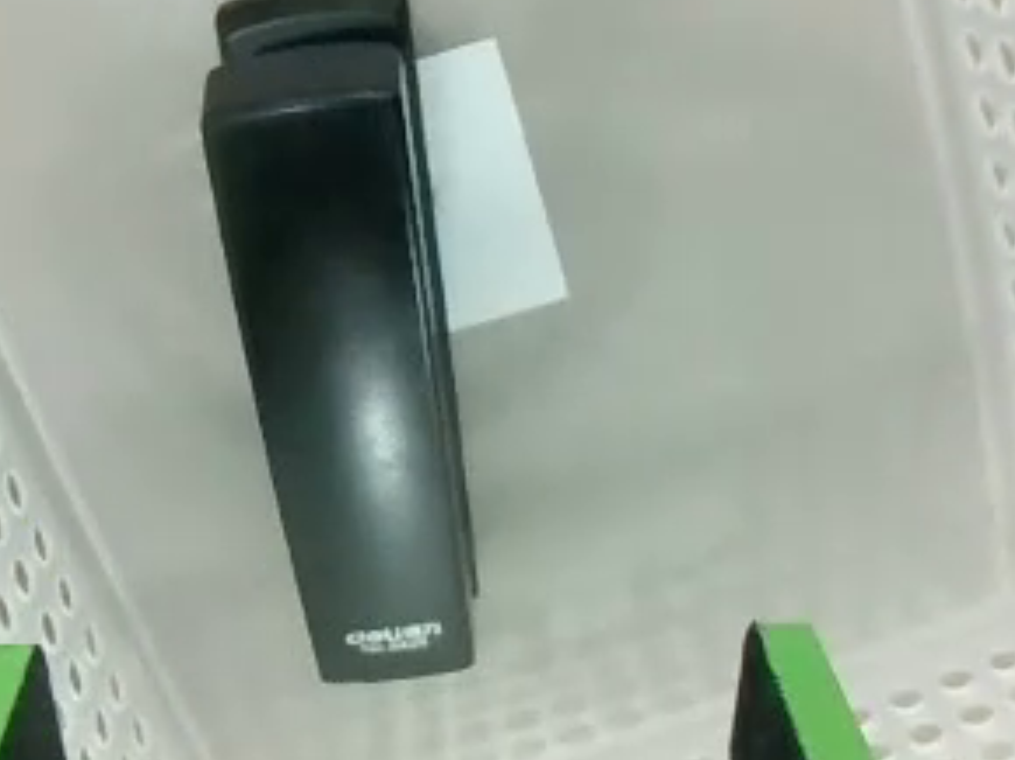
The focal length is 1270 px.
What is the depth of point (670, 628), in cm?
25.5
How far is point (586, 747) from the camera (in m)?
0.27
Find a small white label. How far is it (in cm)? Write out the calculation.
Pixel: (498, 246)
Edges: (444, 53), (509, 312)
Size in pixels = √((509 - 444)² + (312 - 53)²) = 267 px
True size ≈ 4.8 cm
Distance = focal length · true size / size in pixels = 1270 · 4.8 / 267 = 22.8 cm
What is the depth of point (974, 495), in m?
0.24
